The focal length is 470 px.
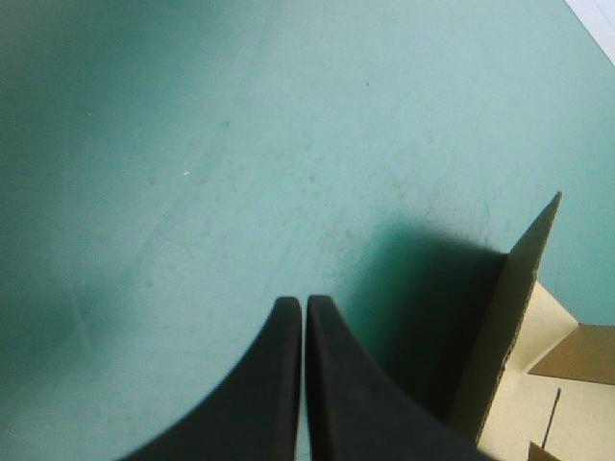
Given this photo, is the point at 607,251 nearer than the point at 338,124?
No

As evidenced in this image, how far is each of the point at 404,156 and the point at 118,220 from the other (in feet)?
0.615

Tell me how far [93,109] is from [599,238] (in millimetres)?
422

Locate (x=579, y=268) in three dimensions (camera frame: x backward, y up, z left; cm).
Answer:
(-40.5, -5.2, -23.3)

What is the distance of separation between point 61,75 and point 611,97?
50.4cm

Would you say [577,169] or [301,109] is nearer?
[301,109]

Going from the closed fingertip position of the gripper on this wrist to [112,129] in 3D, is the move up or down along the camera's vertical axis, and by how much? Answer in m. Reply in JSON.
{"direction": "up", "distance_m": 0.069}

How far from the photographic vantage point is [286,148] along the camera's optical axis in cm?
27.6

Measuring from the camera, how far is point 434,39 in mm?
355

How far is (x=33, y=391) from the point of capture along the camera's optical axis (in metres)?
0.198

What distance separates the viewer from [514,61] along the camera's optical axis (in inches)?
15.90

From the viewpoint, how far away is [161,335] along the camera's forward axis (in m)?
0.226

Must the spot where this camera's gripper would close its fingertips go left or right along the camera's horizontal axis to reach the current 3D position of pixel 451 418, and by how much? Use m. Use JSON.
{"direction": "right", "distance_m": 0.088}

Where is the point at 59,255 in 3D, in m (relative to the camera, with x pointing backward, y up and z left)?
(-0.209, -0.021, 0.107)

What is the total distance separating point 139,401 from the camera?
0.217m

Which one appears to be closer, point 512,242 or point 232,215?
point 232,215

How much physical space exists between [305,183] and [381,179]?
58 mm

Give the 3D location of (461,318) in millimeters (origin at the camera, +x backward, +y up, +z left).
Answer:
(-326, -76, -108)

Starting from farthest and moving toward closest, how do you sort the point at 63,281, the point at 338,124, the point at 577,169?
the point at 577,169, the point at 338,124, the point at 63,281

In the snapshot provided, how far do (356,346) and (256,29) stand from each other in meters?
0.230

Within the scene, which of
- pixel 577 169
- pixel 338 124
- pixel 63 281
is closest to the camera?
pixel 63 281

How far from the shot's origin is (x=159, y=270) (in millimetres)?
230

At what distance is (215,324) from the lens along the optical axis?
0.240 metres

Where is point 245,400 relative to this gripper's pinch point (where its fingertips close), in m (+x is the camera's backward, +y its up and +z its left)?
(0.047, 0.002, 0.010)

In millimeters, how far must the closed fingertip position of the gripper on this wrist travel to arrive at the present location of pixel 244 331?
135

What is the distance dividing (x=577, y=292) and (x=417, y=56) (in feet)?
0.777

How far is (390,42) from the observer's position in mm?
331
